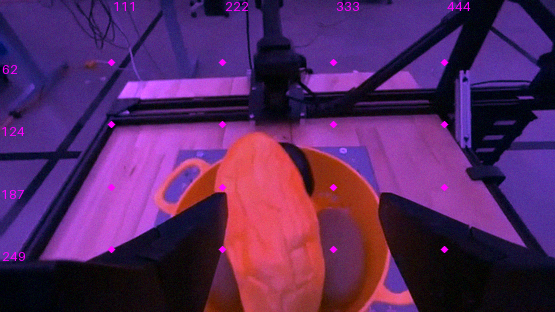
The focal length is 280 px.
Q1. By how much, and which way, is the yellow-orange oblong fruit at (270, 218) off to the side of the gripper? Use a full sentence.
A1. The horizontal offset in the image from the tool tip to the yellow-orange oblong fruit at (270, 218) is 1.5 centimetres left.

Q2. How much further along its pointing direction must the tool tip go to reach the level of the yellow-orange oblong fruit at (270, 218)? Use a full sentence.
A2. Only counting the approach direction, the yellow-orange oblong fruit at (270, 218) is forward of the fingertip plane by 2.9 centimetres.

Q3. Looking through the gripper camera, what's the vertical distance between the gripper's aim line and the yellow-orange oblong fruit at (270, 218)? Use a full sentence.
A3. The TCP, moving up or down in the tool frame to center on the yellow-orange oblong fruit at (270, 218), needs to go 2.2 centimetres down.

